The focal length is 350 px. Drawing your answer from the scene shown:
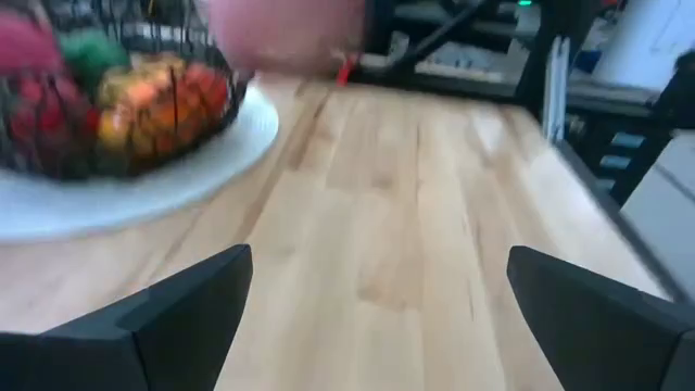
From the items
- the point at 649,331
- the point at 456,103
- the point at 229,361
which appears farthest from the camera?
the point at 456,103

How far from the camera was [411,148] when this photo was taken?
0.445m

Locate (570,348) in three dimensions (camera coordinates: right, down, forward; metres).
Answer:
(0.051, 0.035, 0.081)

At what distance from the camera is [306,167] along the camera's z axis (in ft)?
1.246

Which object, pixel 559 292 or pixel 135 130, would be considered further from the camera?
pixel 135 130

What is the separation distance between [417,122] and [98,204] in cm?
39.7

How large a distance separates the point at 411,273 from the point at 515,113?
0.433m

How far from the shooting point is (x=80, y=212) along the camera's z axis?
282 mm

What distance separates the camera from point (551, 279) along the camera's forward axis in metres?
0.086

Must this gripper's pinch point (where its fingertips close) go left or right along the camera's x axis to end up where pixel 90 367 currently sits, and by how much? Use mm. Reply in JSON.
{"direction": "left", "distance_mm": 47}

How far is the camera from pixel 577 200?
390 millimetres

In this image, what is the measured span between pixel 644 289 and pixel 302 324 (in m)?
0.281

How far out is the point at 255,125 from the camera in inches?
17.17

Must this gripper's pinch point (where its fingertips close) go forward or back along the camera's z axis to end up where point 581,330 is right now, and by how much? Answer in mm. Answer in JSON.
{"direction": "back", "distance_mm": 32}

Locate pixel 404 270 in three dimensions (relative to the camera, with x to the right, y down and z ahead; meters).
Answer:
(0.042, 0.056, 0.277)

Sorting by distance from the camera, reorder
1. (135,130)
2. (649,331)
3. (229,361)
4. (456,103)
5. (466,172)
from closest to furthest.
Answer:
1. (649,331)
2. (229,361)
3. (135,130)
4. (466,172)
5. (456,103)

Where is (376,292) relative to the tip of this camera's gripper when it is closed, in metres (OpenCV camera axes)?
(0.009, 0.049, 0.147)

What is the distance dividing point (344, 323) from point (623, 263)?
26.2cm

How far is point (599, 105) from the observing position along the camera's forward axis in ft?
1.929

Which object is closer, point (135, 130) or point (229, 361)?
point (229, 361)

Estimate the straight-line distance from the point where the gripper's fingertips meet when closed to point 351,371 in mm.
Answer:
128

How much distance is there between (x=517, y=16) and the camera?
0.531 meters

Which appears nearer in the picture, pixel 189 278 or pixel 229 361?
pixel 189 278

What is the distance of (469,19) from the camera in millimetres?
562

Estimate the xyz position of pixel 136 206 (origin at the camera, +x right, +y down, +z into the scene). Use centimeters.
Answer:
(-18.1, 0.6, 29.5)

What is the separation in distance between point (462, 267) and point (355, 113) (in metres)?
0.300

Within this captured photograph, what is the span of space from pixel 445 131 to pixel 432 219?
8.16 inches
